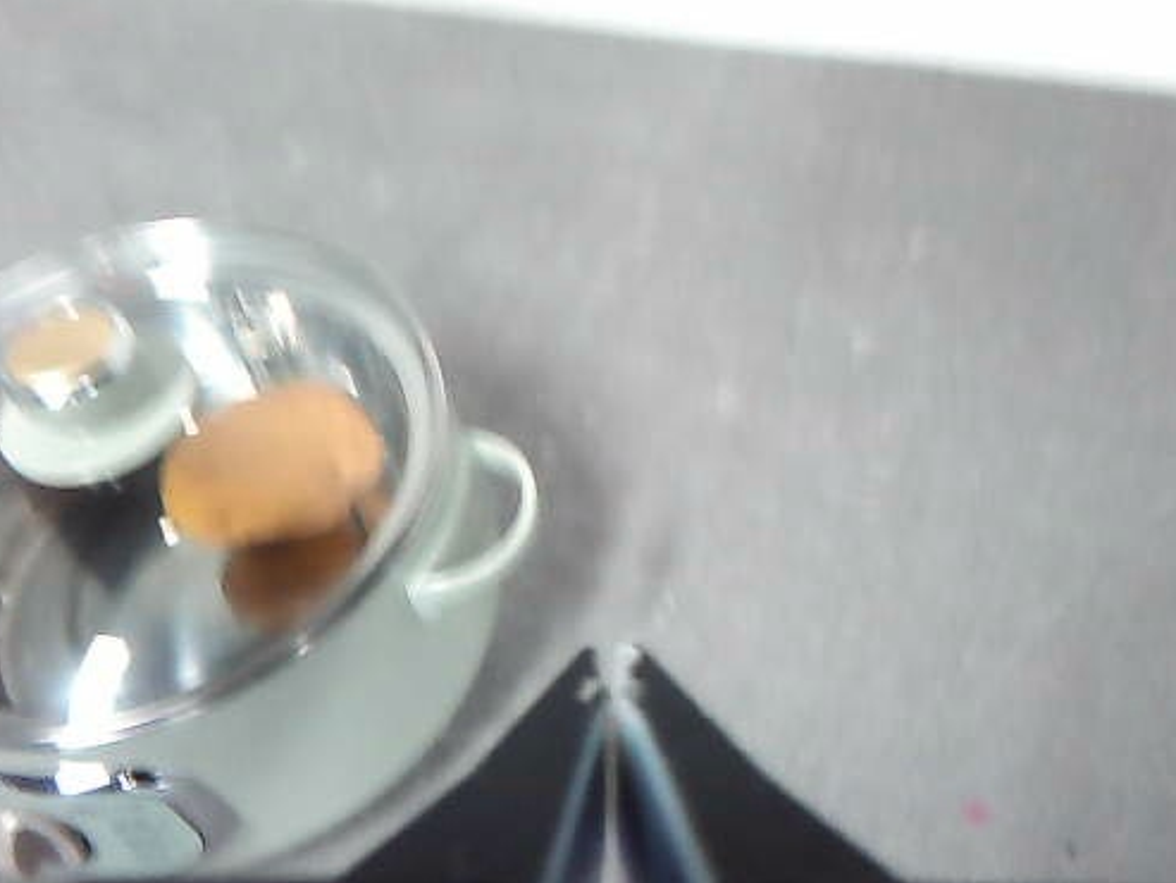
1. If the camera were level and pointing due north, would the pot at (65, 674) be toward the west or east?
west
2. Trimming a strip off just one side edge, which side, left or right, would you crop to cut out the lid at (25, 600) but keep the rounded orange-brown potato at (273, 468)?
left
